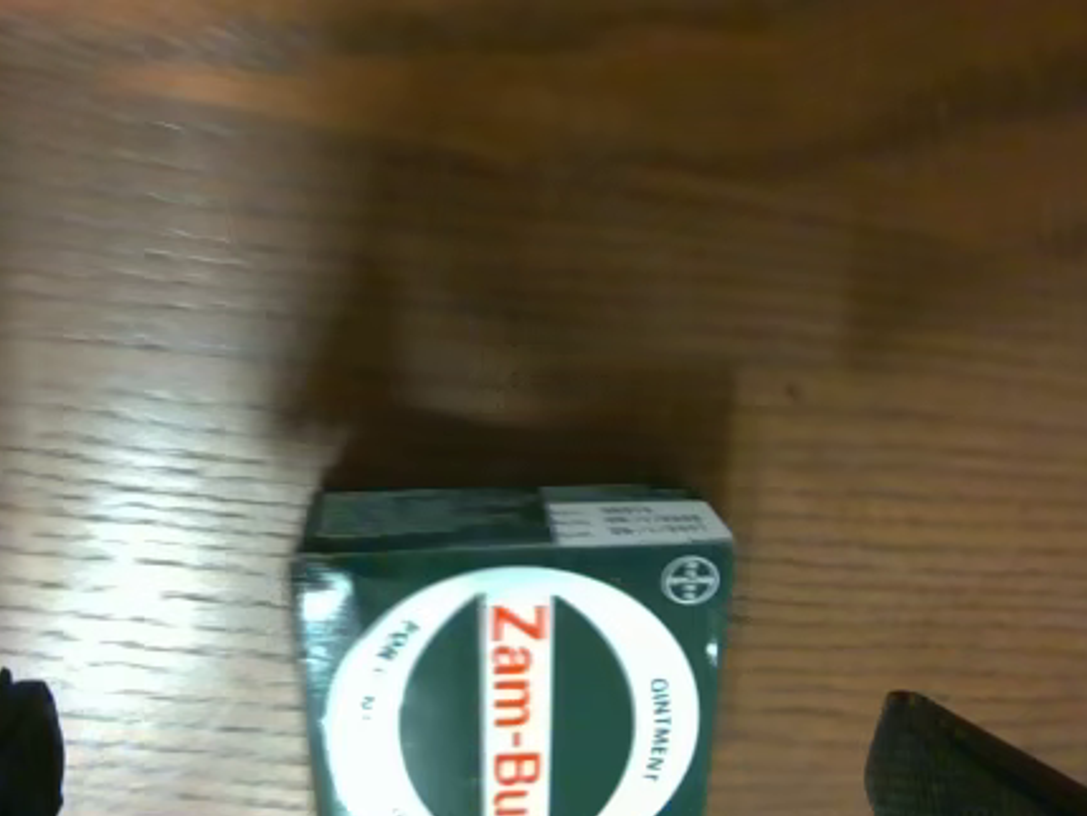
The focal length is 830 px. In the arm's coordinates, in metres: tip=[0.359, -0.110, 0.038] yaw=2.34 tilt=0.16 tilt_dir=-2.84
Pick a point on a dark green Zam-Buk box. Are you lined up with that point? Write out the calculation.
Dark green Zam-Buk box: pixel (510, 609)
Where the gripper would land: (448, 646)
Error right in the image ≈ 0.009 m
Error up in the image ≈ 0.005 m
Image right, in the arm's axes = (cos(yaw), sin(yaw)) = (cos(2.34), sin(2.34)) = (-0.696, 0.718)
Image up, in the arm's axes = (-sin(yaw), cos(yaw)) = (-0.718, -0.696)
Move = error right · image right + error up · image up = 0.009 · (-0.696, 0.718) + 0.005 · (-0.718, -0.696) = (-0.010, 0.003) m
New position = tip + move = (0.359, -0.110) + (-0.010, 0.003) = (0.349, -0.107) m
Length of the move = √((-0.010)² + 0.003²) = 0.010 m
Lined up (within 0.02 m)? 0.010 < 0.02, so yes
